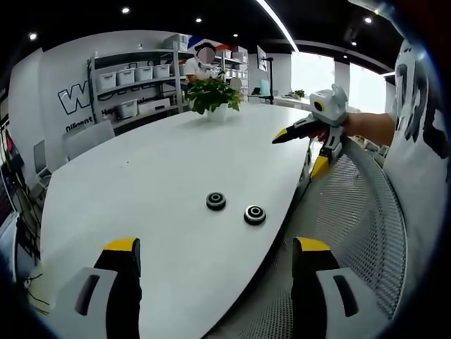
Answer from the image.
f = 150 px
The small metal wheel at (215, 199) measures four centimetres across.
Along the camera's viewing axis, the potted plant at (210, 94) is eighty-three centimetres out.
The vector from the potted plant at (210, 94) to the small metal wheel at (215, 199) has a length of seventy-four centimetres.
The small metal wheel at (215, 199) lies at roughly thirty-two centimetres from the camera.
